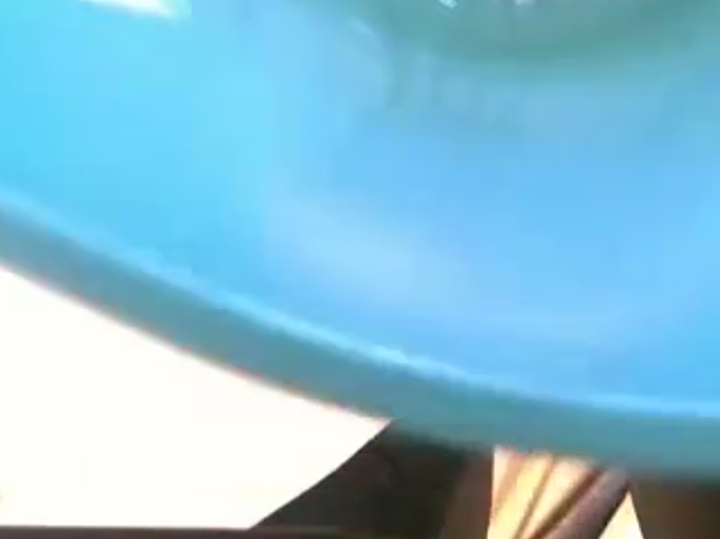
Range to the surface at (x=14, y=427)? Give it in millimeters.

The depth is 171 mm.

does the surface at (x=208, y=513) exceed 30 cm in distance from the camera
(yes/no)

no

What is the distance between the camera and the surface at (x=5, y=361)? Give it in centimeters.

17 cm or so.

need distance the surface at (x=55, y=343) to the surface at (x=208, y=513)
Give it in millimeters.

Looks like 49 mm.

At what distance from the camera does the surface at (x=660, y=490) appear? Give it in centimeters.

The camera is 8 cm from the surface at (x=660, y=490).

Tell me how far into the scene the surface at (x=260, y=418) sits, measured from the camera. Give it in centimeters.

Approximately 16 cm.

